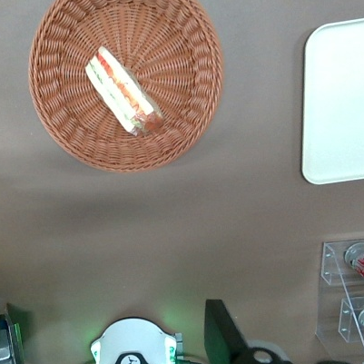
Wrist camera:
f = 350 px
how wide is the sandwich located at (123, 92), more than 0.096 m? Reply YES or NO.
NO

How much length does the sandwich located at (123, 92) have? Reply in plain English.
Roughly 0.145 m.

